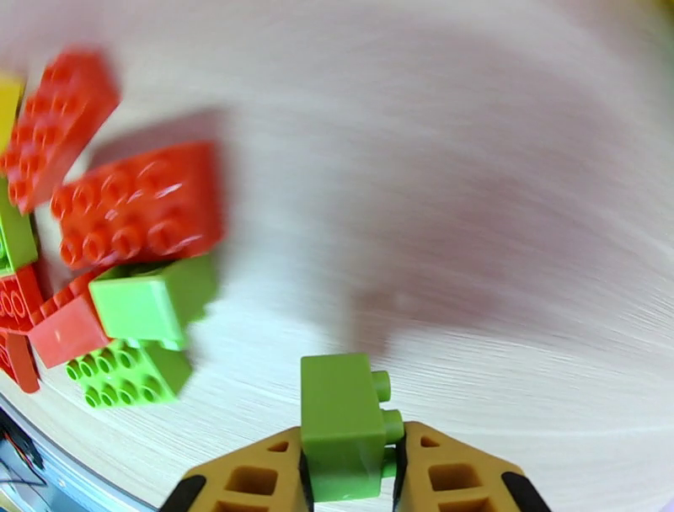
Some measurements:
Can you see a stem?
no
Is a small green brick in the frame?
yes
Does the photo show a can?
no
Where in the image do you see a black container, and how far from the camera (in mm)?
no black container visible
